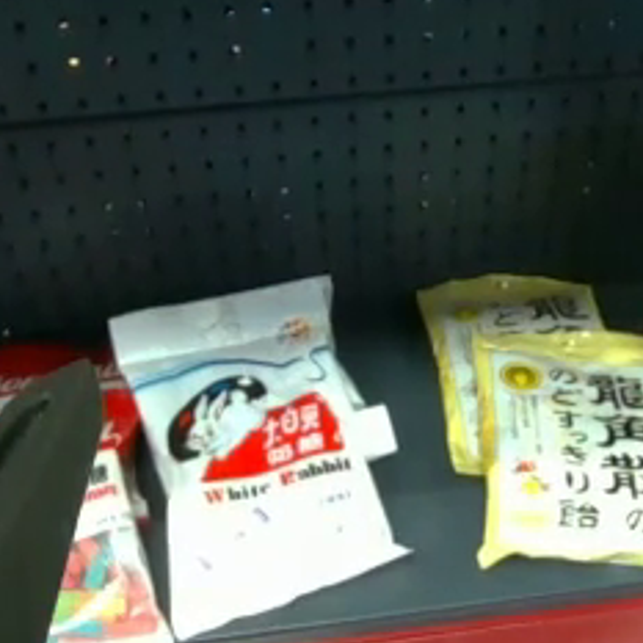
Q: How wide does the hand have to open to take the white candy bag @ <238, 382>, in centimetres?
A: 12.0 centimetres.
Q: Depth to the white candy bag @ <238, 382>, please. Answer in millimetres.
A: 559 millimetres.
